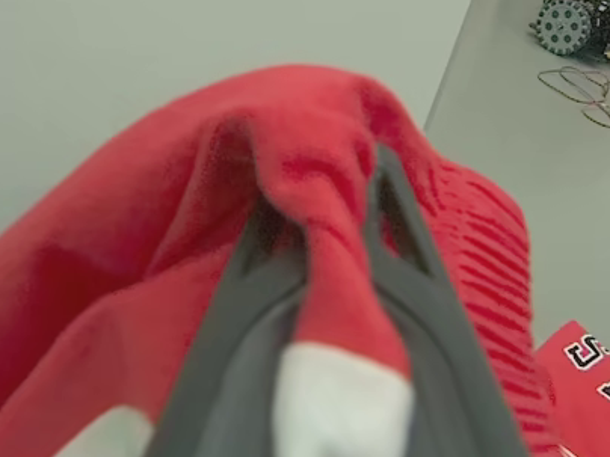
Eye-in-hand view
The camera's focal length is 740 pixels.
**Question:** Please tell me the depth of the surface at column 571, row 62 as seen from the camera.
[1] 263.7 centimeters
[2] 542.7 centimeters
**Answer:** 1

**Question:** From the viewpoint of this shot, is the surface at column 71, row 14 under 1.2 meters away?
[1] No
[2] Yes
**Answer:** 2

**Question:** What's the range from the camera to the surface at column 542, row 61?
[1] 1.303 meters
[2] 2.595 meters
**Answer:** 2

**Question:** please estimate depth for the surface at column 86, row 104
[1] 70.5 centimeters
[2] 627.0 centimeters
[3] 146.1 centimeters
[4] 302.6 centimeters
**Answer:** 1

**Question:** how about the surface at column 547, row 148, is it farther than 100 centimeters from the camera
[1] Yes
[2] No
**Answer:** 1

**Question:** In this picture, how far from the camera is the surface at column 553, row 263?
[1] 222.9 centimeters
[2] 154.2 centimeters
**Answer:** 2

